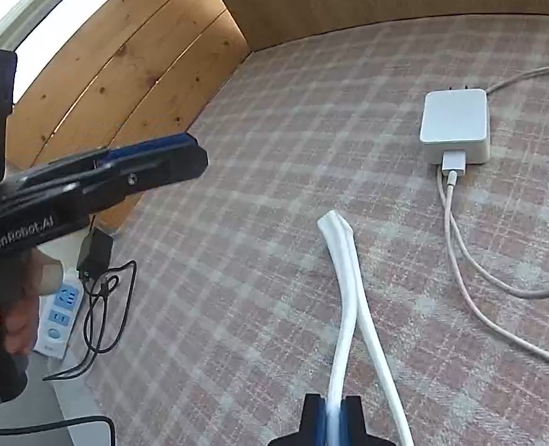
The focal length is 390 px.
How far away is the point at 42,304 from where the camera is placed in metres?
0.481

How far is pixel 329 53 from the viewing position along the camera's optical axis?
45.7cm

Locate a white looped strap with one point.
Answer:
(354, 288)

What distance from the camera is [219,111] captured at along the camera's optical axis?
55.8 cm

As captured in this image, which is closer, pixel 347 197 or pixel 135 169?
pixel 135 169

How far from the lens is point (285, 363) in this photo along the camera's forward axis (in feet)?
0.776

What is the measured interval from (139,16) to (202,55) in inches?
5.41

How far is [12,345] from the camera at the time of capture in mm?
188

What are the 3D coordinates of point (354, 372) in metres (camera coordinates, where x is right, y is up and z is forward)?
(0.045, -0.084, 0.203)

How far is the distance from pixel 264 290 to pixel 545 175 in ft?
0.696

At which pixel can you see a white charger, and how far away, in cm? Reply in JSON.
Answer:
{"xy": [455, 128], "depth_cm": 22.6}

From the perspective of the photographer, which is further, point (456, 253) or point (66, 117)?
point (66, 117)

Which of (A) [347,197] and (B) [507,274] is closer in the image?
(B) [507,274]

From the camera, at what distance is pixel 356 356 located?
0.684 ft

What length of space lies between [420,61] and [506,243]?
22.6 cm

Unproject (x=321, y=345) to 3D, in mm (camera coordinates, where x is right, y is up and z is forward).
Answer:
(28, -75, 227)

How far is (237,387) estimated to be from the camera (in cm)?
25.2

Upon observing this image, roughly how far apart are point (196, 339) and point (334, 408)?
0.222 metres

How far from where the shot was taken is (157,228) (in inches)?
18.54
